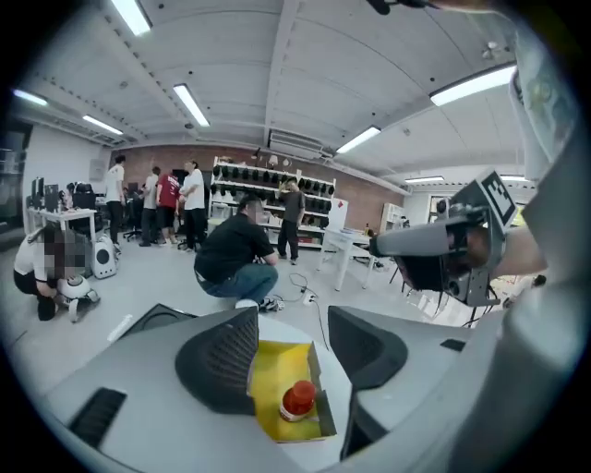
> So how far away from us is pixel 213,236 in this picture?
about 98.9 centimeters
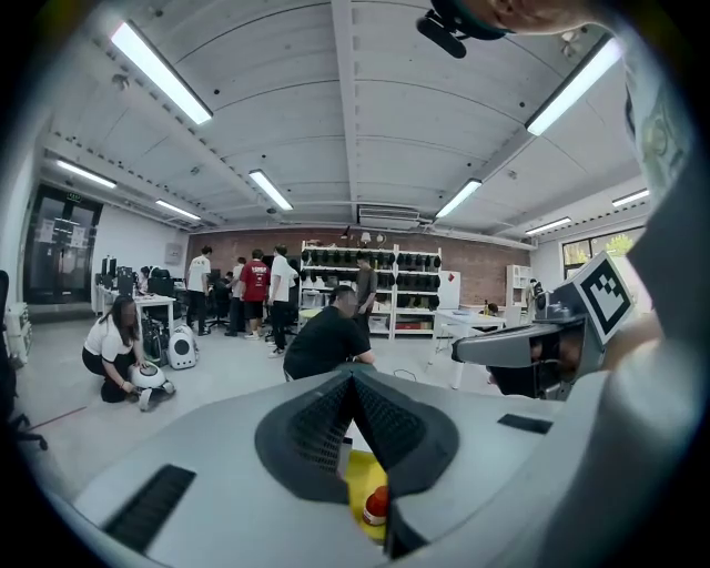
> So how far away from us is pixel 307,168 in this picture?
about 231.0 centimeters
